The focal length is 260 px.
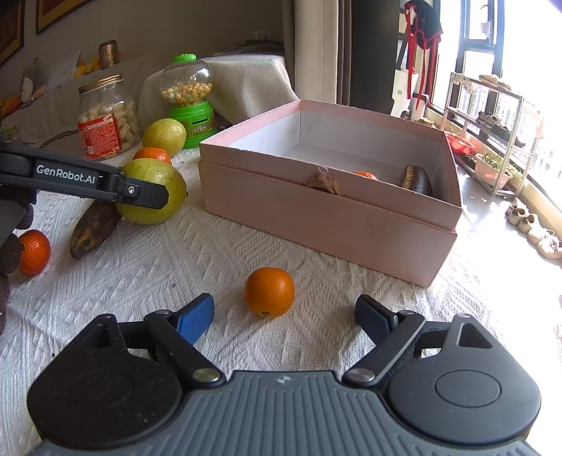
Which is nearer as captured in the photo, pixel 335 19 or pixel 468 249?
pixel 468 249

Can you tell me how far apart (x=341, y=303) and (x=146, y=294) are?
0.435ft

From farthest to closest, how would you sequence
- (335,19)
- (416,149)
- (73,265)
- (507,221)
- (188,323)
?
(507,221) > (335,19) > (416,149) > (73,265) > (188,323)

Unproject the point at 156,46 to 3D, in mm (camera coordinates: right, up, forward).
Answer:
(-594, 894, 884)

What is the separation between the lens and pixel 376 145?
311 millimetres

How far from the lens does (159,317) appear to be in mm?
84

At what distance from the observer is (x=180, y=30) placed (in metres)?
0.872

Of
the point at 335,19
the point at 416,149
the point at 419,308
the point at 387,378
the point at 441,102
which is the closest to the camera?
the point at 387,378

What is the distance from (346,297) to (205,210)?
0.151m

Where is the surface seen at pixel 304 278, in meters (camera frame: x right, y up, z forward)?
(0.015, -0.029, 0.177)

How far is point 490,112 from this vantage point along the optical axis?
5.383 ft

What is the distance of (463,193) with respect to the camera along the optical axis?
1394mm

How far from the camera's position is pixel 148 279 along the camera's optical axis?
0.174 metres

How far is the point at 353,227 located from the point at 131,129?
0.429 metres

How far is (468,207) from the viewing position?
1.271 meters

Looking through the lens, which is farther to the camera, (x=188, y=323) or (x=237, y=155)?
(x=237, y=155)

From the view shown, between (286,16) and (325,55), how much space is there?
5.82 inches

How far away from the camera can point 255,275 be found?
14.5 cm

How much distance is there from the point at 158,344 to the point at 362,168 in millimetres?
297

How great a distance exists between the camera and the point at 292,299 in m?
0.149

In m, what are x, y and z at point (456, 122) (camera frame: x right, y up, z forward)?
(1.781, 1.168, 2.078)

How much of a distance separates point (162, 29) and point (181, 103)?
1019mm

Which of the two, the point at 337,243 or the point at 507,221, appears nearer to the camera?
the point at 337,243
